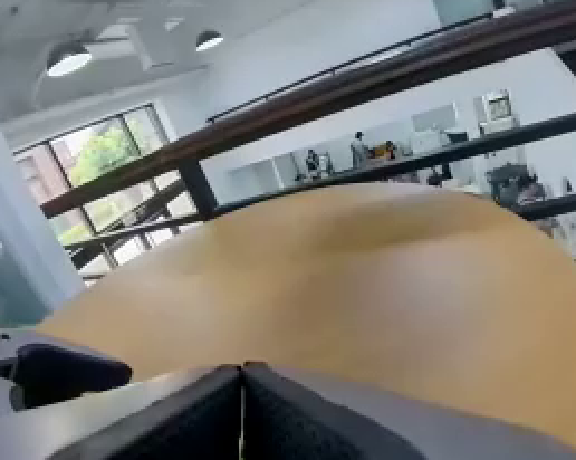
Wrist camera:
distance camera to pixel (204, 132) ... 87 centimeters.
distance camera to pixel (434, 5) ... 500 centimeters.
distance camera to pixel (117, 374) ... 24 centimeters.
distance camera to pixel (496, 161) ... 531 centimeters.
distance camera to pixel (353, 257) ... 50 centimeters.
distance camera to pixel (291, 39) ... 586 centimeters.
